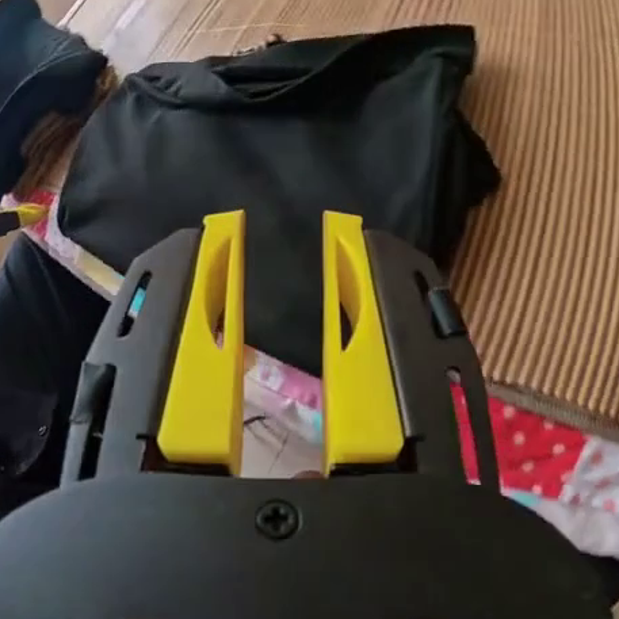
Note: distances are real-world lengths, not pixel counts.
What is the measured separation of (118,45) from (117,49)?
0.045 feet

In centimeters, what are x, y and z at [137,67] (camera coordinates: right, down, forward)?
(-31.1, -42.6, 54.2)

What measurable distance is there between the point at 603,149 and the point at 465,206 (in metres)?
0.140

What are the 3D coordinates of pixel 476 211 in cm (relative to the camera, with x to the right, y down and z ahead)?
(13.5, -7.3, 28.2)

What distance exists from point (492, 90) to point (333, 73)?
15.3 cm

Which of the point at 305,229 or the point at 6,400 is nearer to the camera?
the point at 305,229

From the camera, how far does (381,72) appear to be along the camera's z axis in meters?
0.285

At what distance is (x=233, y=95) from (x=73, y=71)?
39.4 cm

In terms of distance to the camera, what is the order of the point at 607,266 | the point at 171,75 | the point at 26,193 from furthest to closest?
1. the point at 26,193
2. the point at 171,75
3. the point at 607,266

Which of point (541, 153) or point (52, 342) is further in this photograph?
point (52, 342)

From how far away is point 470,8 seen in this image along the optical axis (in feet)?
1.042

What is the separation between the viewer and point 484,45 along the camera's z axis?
30.4cm

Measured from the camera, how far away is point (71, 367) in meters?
0.480

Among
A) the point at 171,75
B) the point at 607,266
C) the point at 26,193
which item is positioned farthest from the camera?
the point at 26,193

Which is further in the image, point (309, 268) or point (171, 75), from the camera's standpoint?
point (171, 75)

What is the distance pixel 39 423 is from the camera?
0.410 meters

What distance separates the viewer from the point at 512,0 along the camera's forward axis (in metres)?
0.301

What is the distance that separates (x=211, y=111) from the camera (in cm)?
35.4

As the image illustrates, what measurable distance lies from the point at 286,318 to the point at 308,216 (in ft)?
0.281

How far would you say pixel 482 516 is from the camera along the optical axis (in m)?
0.053

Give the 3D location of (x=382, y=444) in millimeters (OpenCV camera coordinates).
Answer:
(13, 25, 68)

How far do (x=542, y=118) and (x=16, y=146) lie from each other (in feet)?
2.569

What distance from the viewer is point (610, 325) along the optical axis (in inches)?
9.02
